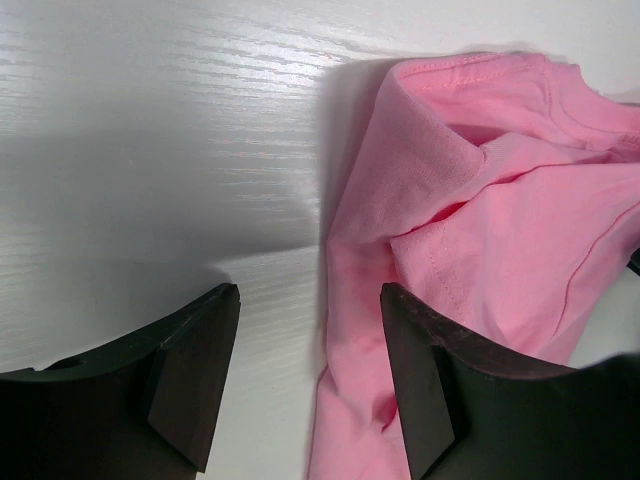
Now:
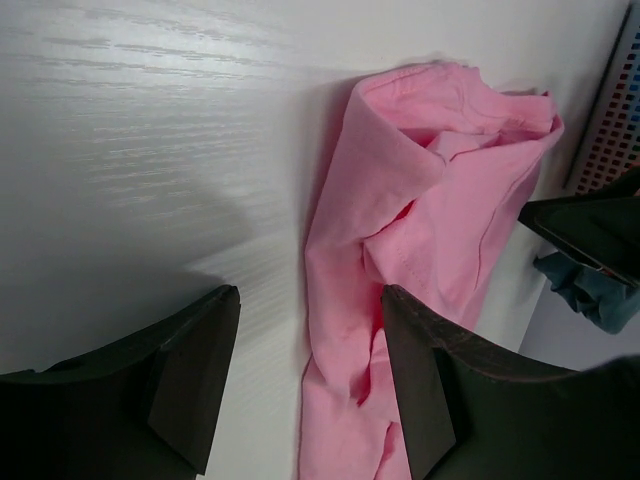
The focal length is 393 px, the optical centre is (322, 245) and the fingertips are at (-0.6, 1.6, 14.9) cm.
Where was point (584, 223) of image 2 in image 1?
out of view
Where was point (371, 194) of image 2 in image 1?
[394, 185]
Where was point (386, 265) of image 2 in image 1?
[413, 273]
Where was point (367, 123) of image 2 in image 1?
[398, 105]
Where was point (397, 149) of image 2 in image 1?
[425, 134]
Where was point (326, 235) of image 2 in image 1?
[347, 228]
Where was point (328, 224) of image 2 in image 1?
[350, 216]
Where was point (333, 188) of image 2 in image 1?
[357, 179]
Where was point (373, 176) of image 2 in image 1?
[398, 164]
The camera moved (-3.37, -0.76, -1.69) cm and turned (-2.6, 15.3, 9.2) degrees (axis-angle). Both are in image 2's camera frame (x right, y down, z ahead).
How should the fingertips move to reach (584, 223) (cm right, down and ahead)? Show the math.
Same point in image 1: out of view, so can't triangulate
Estimated depth: about 28.4 cm
Right of the camera: about 19.2 cm
Down from the camera: about -1.6 cm
From the fingertips = (right, down, depth) - fingertips = (19.2, -1.6, 28.4) - (-0.6, 1.6, 14.9) = (19.8, -3.2, 13.5) cm
Between the fingers? no
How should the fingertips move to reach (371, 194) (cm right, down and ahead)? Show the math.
Same point in image 1: (394, 185)
Lens distortion: small
Corrected for the turn = (394, 185) rotated by (2.6, -15.3, -9.2) degrees = (277, 165)
Shift in x = 277 - 371 = -94 px
Pixels from centre = 277 - 322 = -45 px
Depth = (focal length * move right - pixels from centre * move ahead) / shift = (393 * (-3.37) - (-45) * (-1.69)) / (-94) = (-1324.41 - 76.05) / (-94) = -1400.46 / (-94) = 14.9 cm
Right of the camera = (x - centre x) * depth / focal length = (371 - 322) * 14.9 / 393 = 1.9 cm
Down from the camera = (y - centre y) * depth / focal length = (194 - 245) * 14.9 / 393 = -1.9 cm
From the fingertips = (right, down, depth) - fingertips = (1.9, -1.9, 14.9) - (-0.6, 1.6, 14.9) = (2.5, -3.5, 0.0) cm
Between the fingers? no
